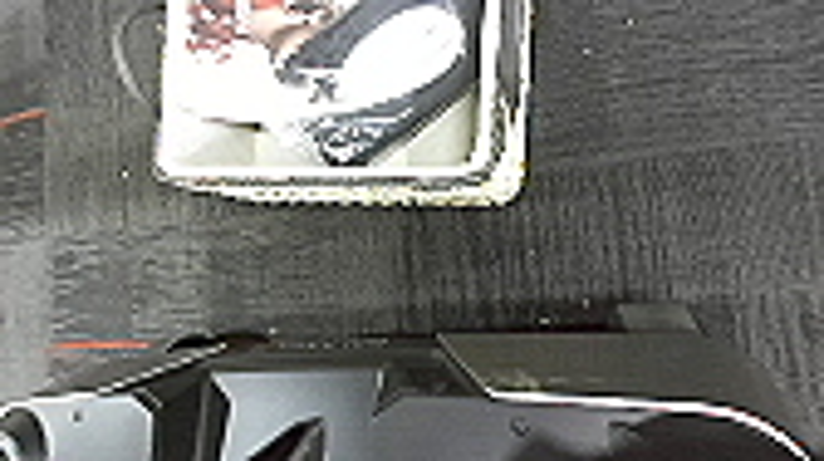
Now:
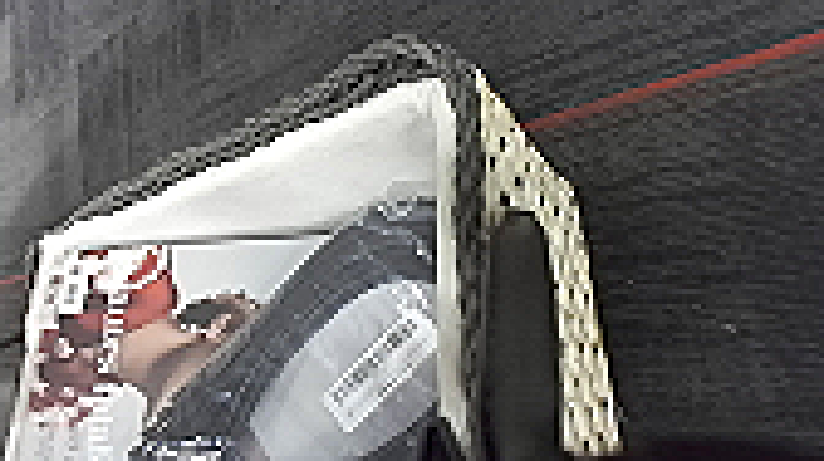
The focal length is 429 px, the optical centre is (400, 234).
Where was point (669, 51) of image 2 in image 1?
out of view
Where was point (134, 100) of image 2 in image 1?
out of view
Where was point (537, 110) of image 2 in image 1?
out of view
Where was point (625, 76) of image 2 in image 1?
out of view
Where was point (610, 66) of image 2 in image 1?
out of view
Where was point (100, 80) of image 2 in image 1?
out of view
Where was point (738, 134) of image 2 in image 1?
out of view
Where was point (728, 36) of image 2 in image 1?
out of view
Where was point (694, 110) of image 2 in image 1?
out of view
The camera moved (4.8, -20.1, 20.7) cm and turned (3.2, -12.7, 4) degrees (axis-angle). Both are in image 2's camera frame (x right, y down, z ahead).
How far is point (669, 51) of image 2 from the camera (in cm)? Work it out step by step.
Same point in image 1: out of view, so can't triangulate
Depth ~ 28.1 cm
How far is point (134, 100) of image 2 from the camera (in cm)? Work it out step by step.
Same point in image 1: out of view, so can't triangulate
Depth ~ 67.8 cm
